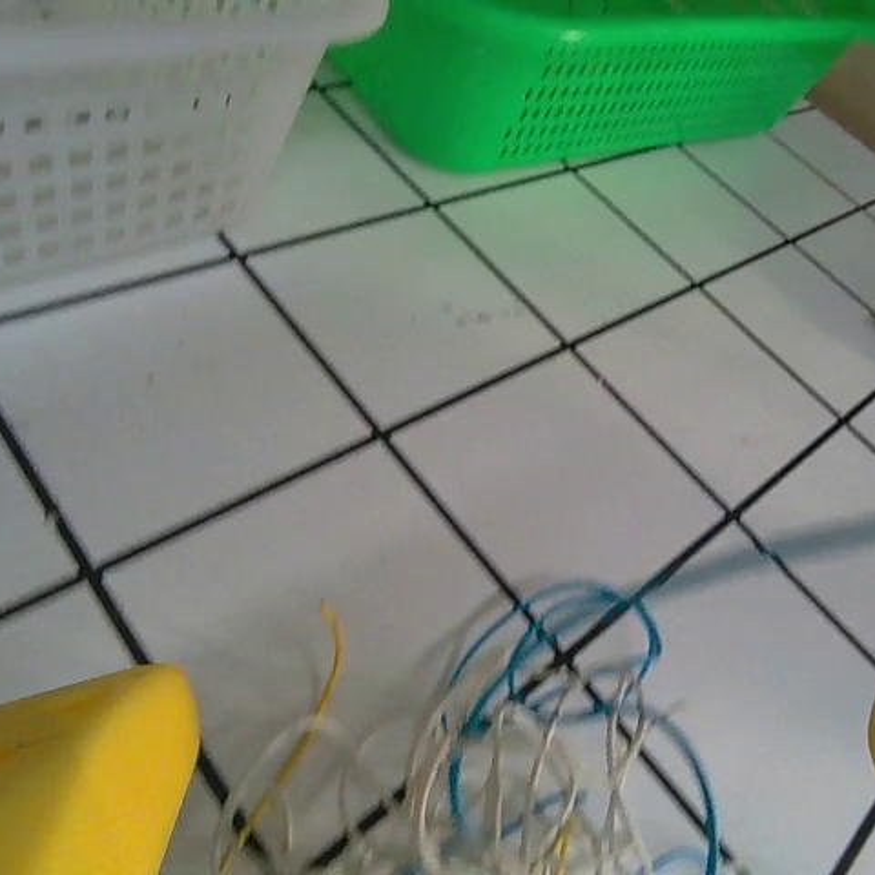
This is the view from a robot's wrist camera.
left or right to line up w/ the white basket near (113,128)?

left

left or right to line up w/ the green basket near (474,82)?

left

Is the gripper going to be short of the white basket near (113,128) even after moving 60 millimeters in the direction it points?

yes

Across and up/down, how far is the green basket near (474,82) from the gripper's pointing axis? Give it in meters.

0.023 meters left and 0.073 meters up

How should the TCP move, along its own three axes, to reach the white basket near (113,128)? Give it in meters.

0.119 meters left, 0.062 meters up and 0.153 meters forward

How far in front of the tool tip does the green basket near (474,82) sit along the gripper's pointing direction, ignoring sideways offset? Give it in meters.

about 0.276 meters

